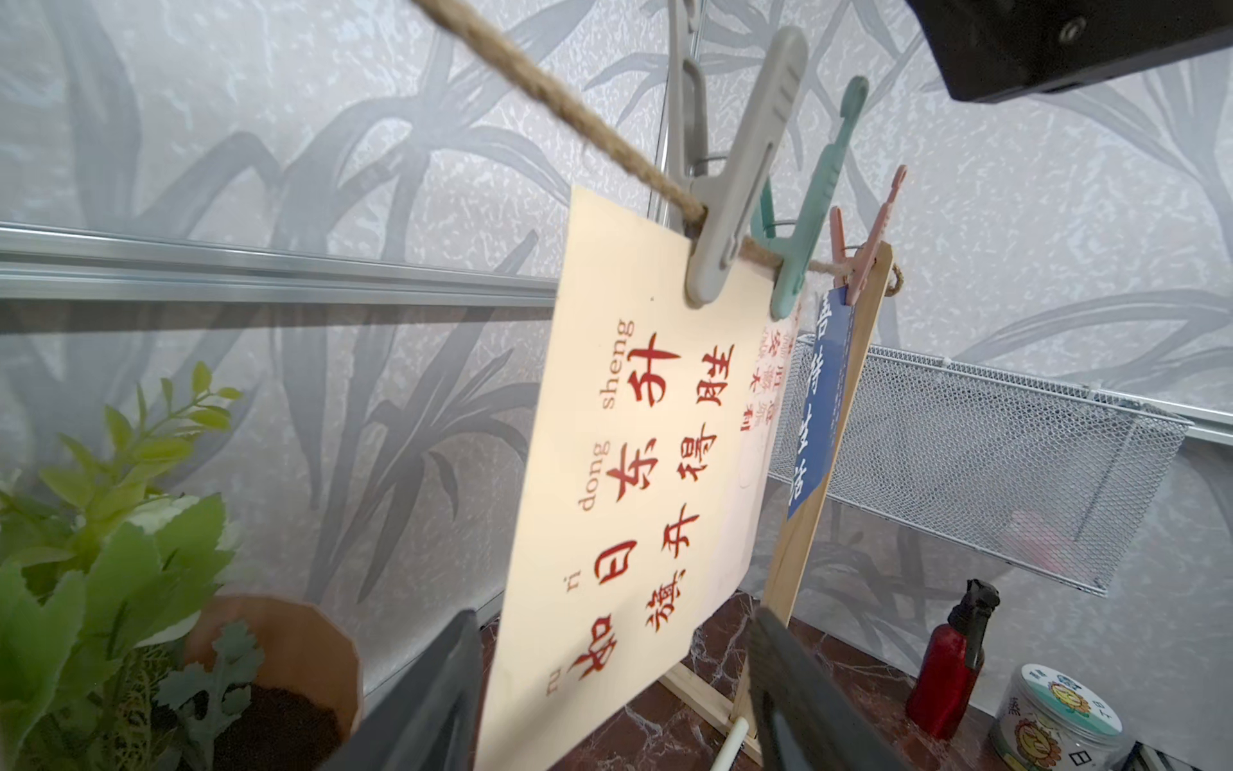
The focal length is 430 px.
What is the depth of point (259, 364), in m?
0.307
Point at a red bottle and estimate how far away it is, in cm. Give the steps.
Location: (952, 665)
Endpoints: (926, 732), (982, 582)
Size in pixels = √((982 − 926)² + (732 − 582)²) = 160 px
Physical size ≈ 18.0 cm
Depth = focal length × physical size ÷ size in pixels = 430 × 18.0 ÷ 160 = 48.4 cm
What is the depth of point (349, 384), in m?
0.365
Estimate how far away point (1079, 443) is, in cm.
48.3
